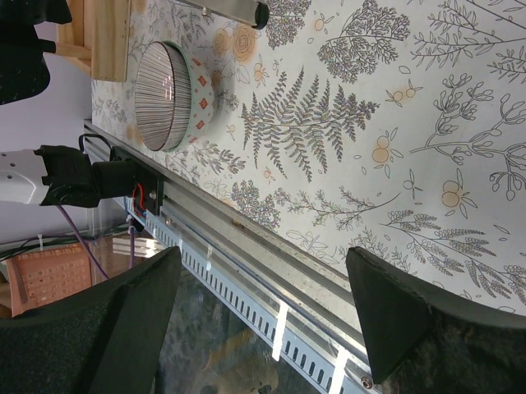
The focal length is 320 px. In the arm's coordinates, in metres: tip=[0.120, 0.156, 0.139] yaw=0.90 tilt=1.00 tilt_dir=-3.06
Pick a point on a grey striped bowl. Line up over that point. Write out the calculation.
Grey striped bowl: at (163, 86)
Going straight down, the gripper lands at: (397, 199)
Offset right in the picture ≈ -0.281 m
Offset up in the picture ≈ 0.104 m
Picture right, in the arm's axes = (cos(yaw), sin(yaw)) = (cos(0.90), sin(0.90)) = (0.622, 0.783)
Picture up, in the arm's axes = (-sin(yaw), cos(yaw)) = (-0.783, 0.622)
Move = offset right × picture right + offset up × picture up = -0.281 × (0.622, 0.783) + 0.104 × (-0.783, 0.622) = (-0.256, -0.155) m
New position = tip + move = (0.120, 0.156) + (-0.256, -0.155) = (-0.136, 0.001) m
Length of the move = √((-0.256)² + (-0.155)²) = 0.299 m
Lined up to begin with (within 0.02 m)? 0.299 ≥ 0.02, so no
